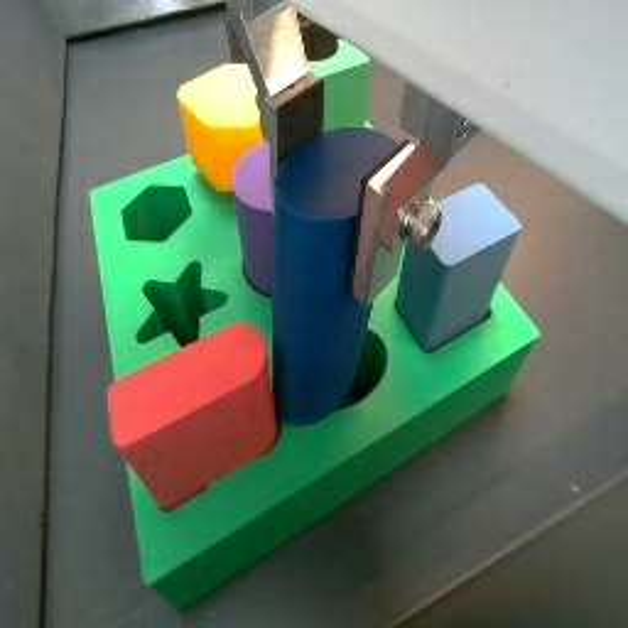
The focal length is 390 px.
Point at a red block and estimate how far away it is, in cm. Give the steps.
Pixel: (190, 418)
Edges: (170, 354), (228, 470)
Size in the image = sqrt((228 - 170)^2 + (470 - 354)^2) = 130 px
Real size ≈ 5.4 cm
Depth = focal length * real size / size in the image = 390 * 5.4 / 130 = 16.2 cm
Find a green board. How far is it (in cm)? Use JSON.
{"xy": [187, 550], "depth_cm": 17.2}
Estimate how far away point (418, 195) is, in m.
0.109
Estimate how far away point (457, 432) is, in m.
0.248
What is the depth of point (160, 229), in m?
0.319
